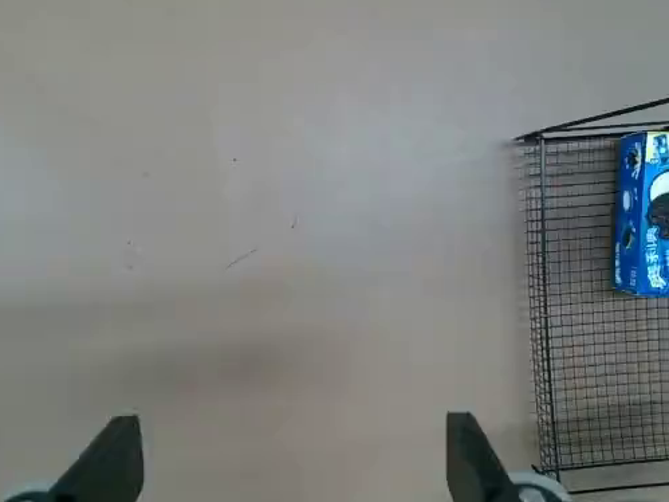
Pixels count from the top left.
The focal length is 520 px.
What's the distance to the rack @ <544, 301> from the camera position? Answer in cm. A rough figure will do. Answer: 61
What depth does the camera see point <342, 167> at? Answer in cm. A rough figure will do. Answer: 60
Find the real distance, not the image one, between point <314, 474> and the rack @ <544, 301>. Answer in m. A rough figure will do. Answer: 0.34
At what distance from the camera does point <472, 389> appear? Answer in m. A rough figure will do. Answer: 0.62
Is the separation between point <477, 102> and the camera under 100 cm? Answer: yes
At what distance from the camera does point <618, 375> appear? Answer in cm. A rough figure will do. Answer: 62
